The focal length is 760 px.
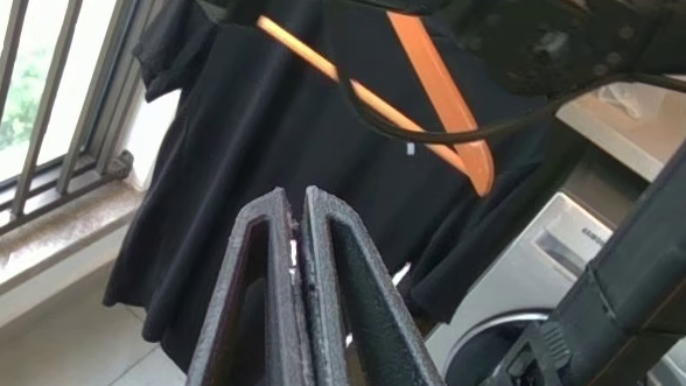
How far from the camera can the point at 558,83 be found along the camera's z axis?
37.5 cm

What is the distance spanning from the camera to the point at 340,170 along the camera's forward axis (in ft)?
2.879

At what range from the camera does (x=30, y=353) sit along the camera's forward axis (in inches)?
56.71

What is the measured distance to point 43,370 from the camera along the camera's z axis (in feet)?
4.709

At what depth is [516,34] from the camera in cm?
35.6

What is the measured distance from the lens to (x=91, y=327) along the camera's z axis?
1.570m

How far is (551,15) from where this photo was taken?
353 mm

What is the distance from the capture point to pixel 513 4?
1.134 ft

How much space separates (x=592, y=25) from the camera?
36.0cm
